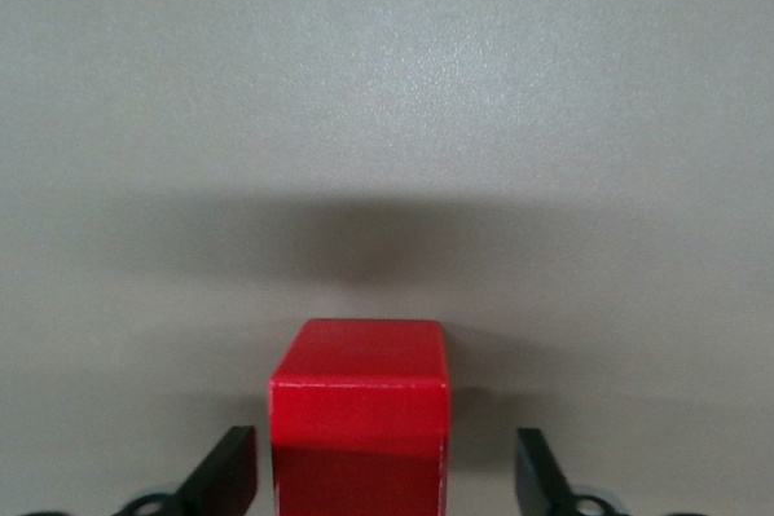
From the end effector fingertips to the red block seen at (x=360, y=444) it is 27 millimetres.
